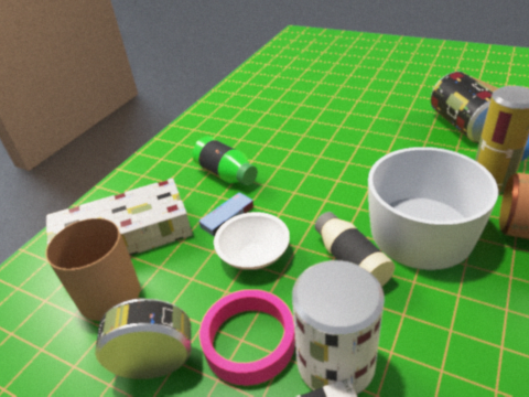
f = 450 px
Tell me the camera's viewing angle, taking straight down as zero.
50°

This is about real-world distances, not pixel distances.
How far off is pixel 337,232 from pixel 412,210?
130 mm

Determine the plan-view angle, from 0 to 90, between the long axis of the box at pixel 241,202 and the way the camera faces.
48°

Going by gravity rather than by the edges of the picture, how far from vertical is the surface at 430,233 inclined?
4°

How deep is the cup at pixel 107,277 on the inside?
84 mm

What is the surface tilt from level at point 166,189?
0°

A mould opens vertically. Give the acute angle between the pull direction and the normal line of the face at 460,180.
85°

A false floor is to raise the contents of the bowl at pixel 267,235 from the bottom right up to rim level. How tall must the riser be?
26 mm

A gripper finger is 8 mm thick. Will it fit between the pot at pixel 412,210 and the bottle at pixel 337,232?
yes

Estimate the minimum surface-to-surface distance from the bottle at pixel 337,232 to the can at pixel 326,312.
47 mm

